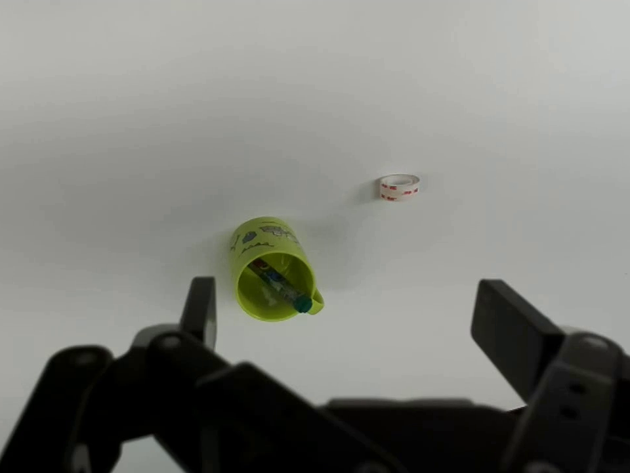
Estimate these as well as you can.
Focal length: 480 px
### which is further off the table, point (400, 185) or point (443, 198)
point (400, 185)

